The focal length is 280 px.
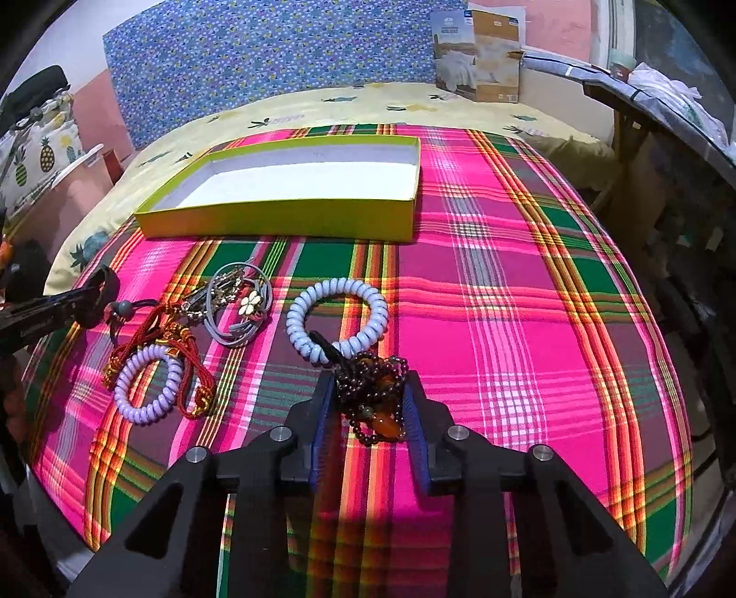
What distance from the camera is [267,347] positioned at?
5.70 inches

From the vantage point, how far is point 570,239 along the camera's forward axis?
19.4 centimetres

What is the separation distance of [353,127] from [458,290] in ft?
1.214

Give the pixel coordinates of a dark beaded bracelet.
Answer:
(373,387)

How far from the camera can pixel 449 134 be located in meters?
0.362

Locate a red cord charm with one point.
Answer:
(184, 341)

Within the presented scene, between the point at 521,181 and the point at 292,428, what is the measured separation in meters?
0.321

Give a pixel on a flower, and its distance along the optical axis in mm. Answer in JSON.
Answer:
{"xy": [249, 304], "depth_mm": 147}

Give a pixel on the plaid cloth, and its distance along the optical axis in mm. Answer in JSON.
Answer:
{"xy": [506, 322], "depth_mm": 147}

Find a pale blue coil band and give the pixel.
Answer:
(338,318)

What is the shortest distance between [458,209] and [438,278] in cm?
8.7

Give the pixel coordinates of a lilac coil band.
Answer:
[147, 387]

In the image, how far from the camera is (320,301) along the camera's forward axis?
164mm

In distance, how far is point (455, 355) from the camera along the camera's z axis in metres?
0.136

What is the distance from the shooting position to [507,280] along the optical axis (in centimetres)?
16.8

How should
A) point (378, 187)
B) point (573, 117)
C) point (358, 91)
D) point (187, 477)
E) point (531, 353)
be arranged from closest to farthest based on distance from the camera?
point (187, 477)
point (531, 353)
point (378, 187)
point (573, 117)
point (358, 91)

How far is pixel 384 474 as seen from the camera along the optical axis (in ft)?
0.328

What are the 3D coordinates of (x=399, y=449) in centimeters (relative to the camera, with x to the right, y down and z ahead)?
(1.4, 5.8, 10.7)

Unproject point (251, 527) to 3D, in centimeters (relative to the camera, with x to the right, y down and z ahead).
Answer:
(-2.4, 4.6, 4.2)

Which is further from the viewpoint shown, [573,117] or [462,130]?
[573,117]

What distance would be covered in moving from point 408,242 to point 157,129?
1.618 m

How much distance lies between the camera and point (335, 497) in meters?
0.094

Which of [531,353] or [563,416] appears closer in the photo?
[563,416]
